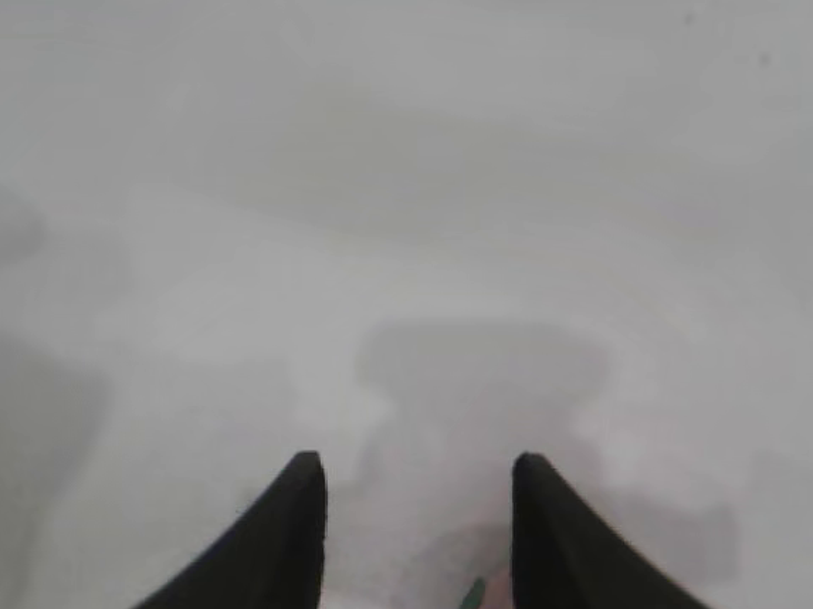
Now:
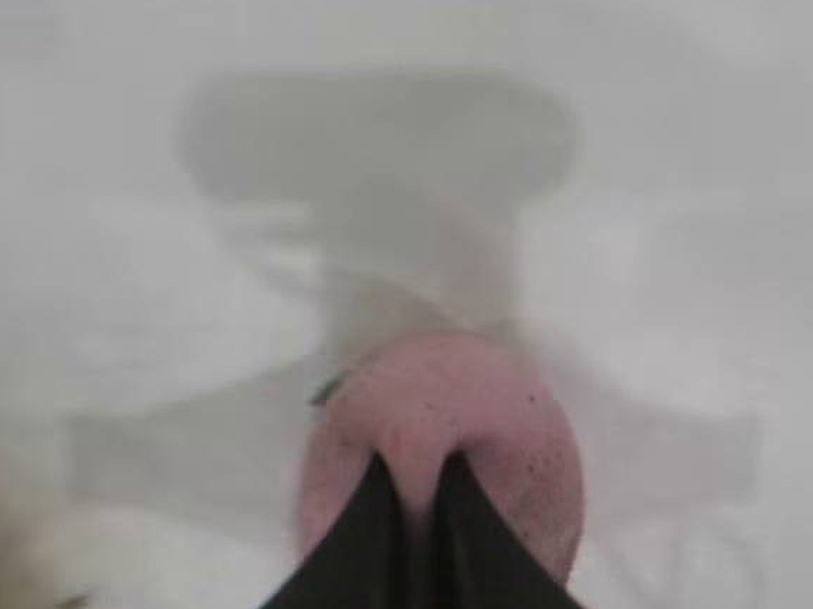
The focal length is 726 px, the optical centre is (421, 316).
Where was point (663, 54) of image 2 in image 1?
[624, 297]
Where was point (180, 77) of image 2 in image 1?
[293, 347]
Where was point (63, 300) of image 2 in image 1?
[212, 512]
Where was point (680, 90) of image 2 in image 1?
[641, 319]
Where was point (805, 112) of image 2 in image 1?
[737, 325]
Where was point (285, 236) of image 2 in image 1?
[368, 449]
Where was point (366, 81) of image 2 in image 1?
[418, 336]
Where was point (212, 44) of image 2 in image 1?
[313, 323]
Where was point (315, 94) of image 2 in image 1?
[384, 348]
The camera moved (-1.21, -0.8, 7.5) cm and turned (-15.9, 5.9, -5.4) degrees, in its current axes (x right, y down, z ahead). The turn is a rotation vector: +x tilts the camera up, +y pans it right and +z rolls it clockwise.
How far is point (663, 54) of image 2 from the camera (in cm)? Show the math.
Same point in image 1: (624, 297)
Lens distortion: small
Without the rotation = (624, 297) rotated by (15.9, -5.9, 5.4) degrees = (563, 108)
Parallax in x = 563 - 663 = -100 px
Pixels from centre = 563 - 421 = 142 px
Depth = (focal length * move right - pixels from centre * move ahead) / parallax = (726 * (-1.21) - 142 * 7.5) / (-100) = (-878.46 - 1065) / (-100) = -1943.46 / (-100) = 19.4 cm
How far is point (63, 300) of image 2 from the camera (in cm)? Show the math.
Same point in image 1: (212, 512)
Lens distortion: small
Without the rotation = (212, 512) rotated by (15.9, -5.9, 5.4) degrees = (128, 285)
Parallax in x = 128 - 63 = 65 px
Pixels from centre = 128 - 421 = -293 px
Depth = (focal length * move right - pixels from centre * move ahead) / parallax = (726 * (-1.21) - (-293) * 7.5) / 65 = (-878.46 - (-2197.5)) / 65 = 1319.04 / 65 = 20.3 cm
